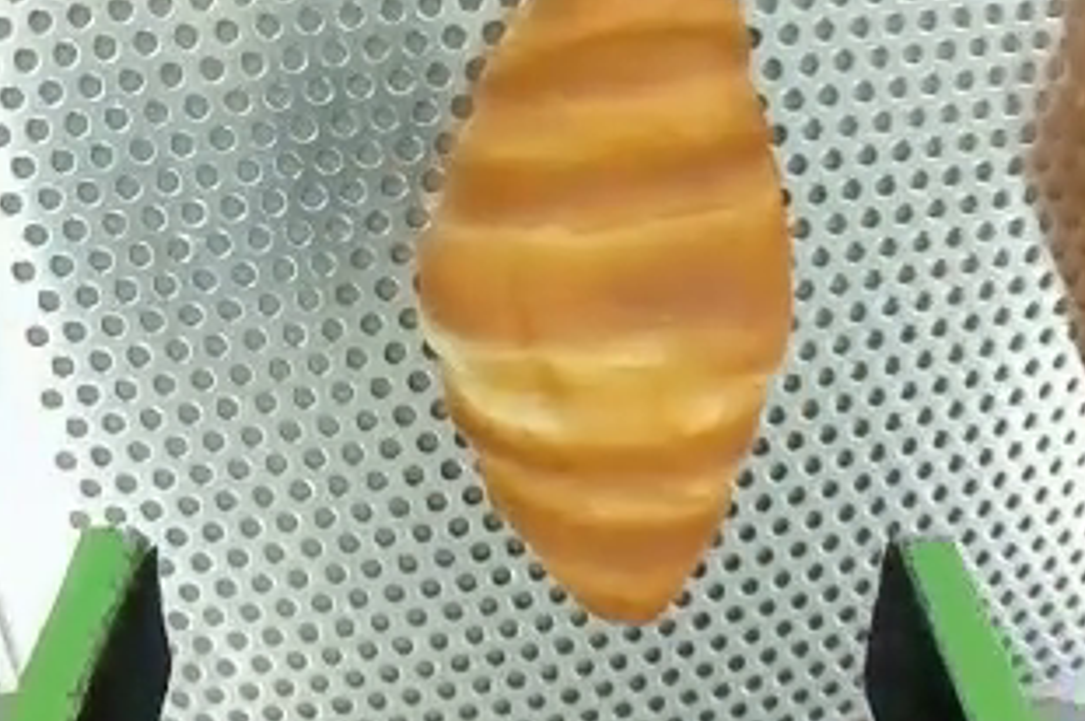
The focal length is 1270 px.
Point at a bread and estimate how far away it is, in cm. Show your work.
Position in the image: (603, 246)
Endpoints: (442, 187), (789, 307)
Size in pixels = √((789 − 442)² + (307 − 187)²) = 367 px
True size ≈ 6.6 cm
Depth = focal length × true size ÷ size in pixels = 1270 × 6.6 ÷ 367 = 22.8 cm
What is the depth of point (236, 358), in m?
0.254
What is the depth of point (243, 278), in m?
0.253
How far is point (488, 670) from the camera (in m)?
0.277
